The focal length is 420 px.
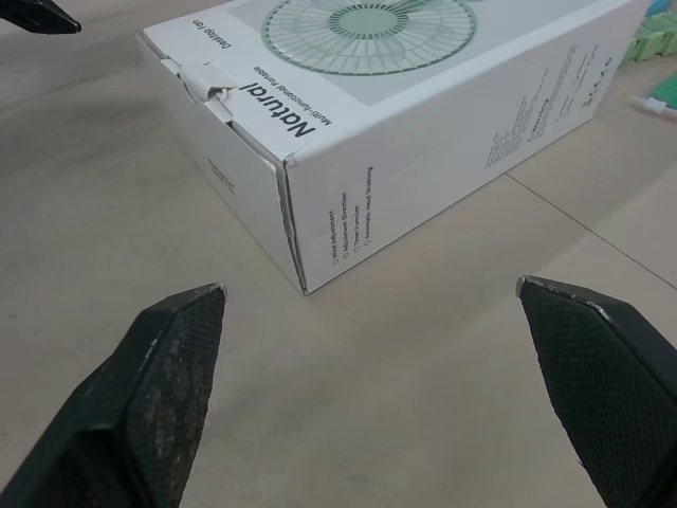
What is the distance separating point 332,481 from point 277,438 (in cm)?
2.8

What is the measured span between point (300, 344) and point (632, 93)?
30.2 centimetres

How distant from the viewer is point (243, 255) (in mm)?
230

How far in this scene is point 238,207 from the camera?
0.763ft

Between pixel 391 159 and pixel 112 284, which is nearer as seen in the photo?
pixel 391 159

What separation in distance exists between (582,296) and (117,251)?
0.762ft

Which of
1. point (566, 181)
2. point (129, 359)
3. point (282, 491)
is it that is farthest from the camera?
point (566, 181)

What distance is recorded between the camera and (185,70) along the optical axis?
19.4 cm

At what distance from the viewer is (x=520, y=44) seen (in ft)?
0.640

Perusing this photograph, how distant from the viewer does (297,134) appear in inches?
6.27

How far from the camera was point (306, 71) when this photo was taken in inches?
7.43

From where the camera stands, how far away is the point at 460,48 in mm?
197

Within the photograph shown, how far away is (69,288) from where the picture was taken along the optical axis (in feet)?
0.728

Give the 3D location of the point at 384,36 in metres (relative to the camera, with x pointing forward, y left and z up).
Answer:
(0.208, -0.023, 0.110)

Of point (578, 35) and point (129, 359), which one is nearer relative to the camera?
point (129, 359)

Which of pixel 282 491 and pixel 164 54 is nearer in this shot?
pixel 282 491

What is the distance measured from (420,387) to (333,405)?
38 mm

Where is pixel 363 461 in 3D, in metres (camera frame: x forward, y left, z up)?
(0.164, -0.010, -0.081)

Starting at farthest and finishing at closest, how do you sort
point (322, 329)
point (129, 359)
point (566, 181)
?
point (566, 181)
point (322, 329)
point (129, 359)

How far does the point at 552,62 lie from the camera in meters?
0.214

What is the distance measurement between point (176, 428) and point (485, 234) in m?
0.198

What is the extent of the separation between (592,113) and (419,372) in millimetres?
229

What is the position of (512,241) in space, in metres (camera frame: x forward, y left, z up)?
(0.225, -0.094, 0.008)
